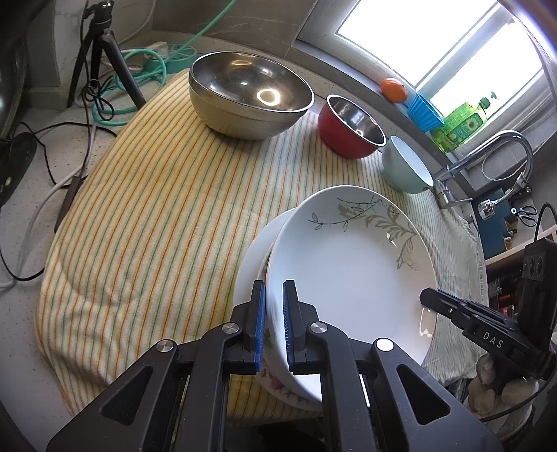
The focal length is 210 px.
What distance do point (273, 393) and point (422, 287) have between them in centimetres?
17.2

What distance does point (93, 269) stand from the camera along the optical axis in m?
0.133

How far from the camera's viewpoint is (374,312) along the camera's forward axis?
17.0 centimetres

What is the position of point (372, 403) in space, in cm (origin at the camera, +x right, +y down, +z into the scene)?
(3.5, 6.1, 5.2)

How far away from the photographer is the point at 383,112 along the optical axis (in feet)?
1.428

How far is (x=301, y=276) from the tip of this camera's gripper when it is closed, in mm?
31

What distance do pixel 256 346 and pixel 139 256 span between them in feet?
0.456

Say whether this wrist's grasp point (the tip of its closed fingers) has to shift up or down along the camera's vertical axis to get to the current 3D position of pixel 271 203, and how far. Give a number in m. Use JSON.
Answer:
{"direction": "up", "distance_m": 0.063}

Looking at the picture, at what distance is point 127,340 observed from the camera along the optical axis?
12.7 centimetres

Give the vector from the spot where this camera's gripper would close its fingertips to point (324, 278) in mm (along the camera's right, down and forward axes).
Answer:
(40, 3, 34)

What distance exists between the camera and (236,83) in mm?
223

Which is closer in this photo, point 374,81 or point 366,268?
point 366,268

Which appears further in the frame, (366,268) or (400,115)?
(400,115)

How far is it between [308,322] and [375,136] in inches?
12.72

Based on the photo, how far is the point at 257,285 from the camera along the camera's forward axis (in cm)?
11.3

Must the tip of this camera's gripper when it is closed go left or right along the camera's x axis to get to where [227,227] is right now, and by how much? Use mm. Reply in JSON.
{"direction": "left", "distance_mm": 44}

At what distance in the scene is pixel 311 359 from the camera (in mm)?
65

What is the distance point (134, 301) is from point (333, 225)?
0.589 ft

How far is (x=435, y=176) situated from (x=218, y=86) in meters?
0.500

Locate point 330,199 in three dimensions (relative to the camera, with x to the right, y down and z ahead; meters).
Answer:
(0.045, -0.025, 0.165)

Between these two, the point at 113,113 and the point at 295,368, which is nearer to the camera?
the point at 295,368

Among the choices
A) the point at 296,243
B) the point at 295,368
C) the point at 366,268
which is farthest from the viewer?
the point at 366,268

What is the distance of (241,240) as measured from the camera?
197mm

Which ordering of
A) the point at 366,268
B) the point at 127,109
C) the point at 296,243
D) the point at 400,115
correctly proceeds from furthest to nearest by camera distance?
1. the point at 400,115
2. the point at 127,109
3. the point at 366,268
4. the point at 296,243

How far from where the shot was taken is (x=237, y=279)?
0.155 metres

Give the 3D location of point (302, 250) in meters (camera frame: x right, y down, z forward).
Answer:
(0.021, 0.014, 0.158)

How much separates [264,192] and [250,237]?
0.054 meters
